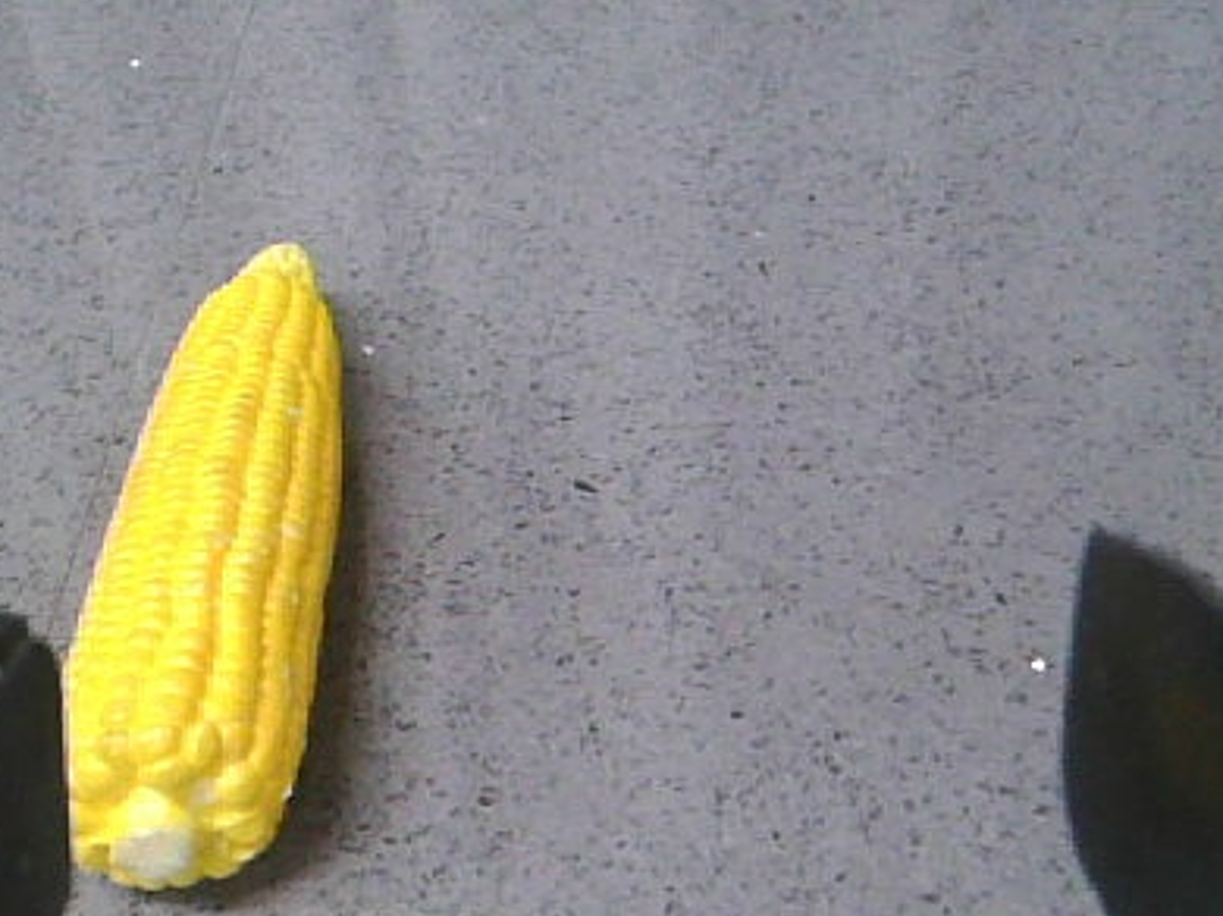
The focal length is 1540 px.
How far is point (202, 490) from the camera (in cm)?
31.7
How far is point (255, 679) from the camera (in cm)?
28.8
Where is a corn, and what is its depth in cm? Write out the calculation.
Location: (195, 638)
Endpoints: (105, 547), (325, 584)
Size in pixels = sqrt((325 - 105)^2 + (584 - 547)^2) = 223 px
Actual size: about 4.4 cm
Distance = focal length * actual size / size in pixels = 1540 * 4.4 / 223 = 30.4 cm
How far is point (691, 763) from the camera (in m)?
0.317
